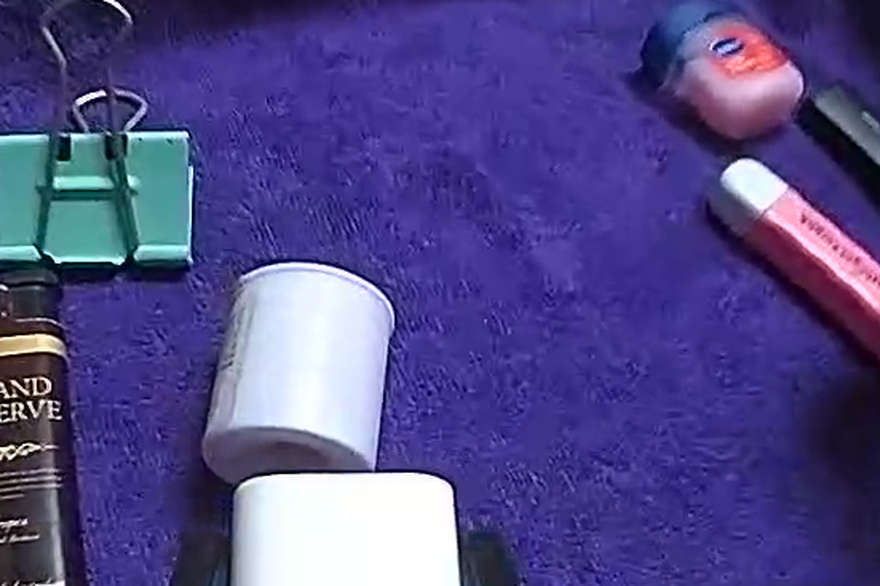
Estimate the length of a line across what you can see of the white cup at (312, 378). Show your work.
Real span ≈ 2.8 cm
Edge pixels: (217, 366), (385, 388)
Apparent span = sqrt((385 - 217)^2 + (388 - 366)^2) = 169 px
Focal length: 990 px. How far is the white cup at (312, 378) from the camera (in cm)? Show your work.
Distance = focal length * real span / apparent span = 990 * 2.8 / 169 = 16.4 cm
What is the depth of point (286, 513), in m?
0.11
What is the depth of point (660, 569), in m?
0.17
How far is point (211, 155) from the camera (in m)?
0.22
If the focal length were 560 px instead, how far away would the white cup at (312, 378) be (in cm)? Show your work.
Distance = focal length * real span / apparent span = 560 * 2.8 / 169 = 9.3 cm
